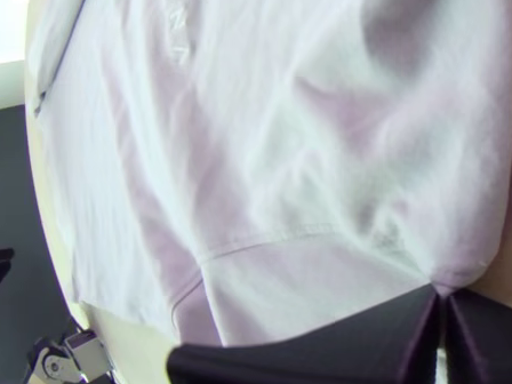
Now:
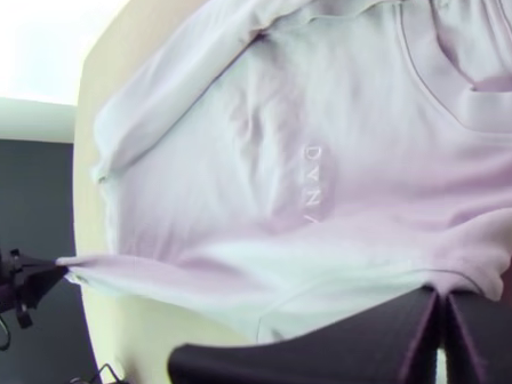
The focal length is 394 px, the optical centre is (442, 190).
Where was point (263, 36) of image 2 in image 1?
out of view
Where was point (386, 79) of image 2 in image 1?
out of view
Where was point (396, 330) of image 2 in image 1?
on the gripper
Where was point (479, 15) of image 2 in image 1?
out of view
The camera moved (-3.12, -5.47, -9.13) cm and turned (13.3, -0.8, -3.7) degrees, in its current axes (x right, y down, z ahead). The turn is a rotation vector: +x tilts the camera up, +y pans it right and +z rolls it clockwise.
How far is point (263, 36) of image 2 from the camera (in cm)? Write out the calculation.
In image 1: out of view, so can't triangulate
Depth by eye ~ 25.9 cm
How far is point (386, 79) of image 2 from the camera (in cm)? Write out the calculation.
In image 1: out of view, so can't triangulate
Depth by eye ~ 22.3 cm
